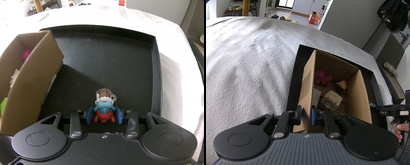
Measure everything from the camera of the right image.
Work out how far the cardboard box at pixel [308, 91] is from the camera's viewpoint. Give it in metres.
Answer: Approximately 0.168 metres
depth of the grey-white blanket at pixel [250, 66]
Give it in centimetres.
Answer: Approximately 27.7 centimetres
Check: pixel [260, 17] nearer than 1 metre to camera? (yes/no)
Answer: Yes
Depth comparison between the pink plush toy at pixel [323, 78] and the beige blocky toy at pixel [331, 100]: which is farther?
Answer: The pink plush toy
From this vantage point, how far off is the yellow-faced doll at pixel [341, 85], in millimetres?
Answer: Approximately 284 millimetres
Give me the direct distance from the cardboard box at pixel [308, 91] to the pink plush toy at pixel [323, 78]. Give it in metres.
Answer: Approximately 0.122 metres
